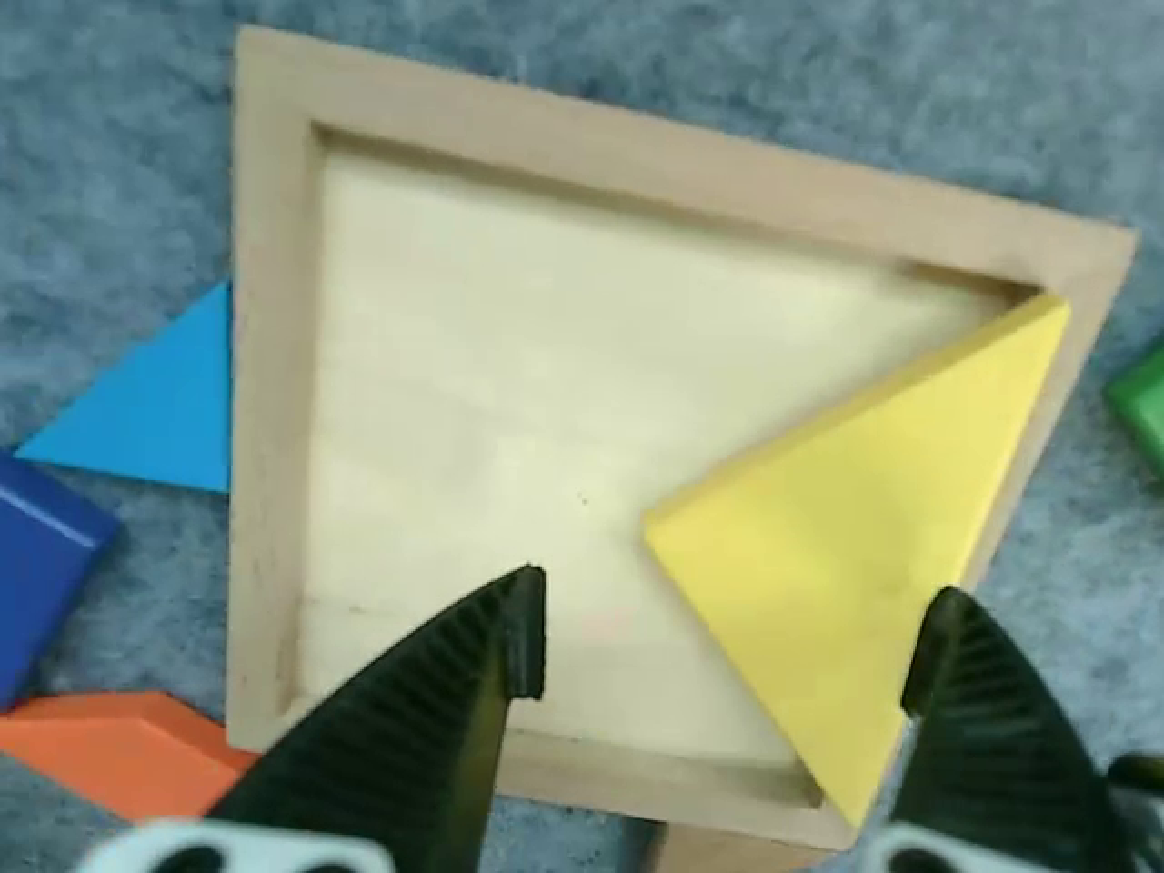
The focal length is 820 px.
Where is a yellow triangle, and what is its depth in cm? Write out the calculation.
Location: (872, 546)
Edge pixels: (720, 465), (967, 567)
Span in pixels = √((967 - 720)² + (567 - 465)²) = 267 px
Real span ≈ 4.3 cm
Depth = focal length · real span / span in pixels = 820 · 4.3 / 267 = 13.2 cm
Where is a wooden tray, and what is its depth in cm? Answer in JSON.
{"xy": [275, 362], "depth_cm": 12.2}
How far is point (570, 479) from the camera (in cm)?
13.6
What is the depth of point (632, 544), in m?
0.140
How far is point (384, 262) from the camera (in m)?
0.118
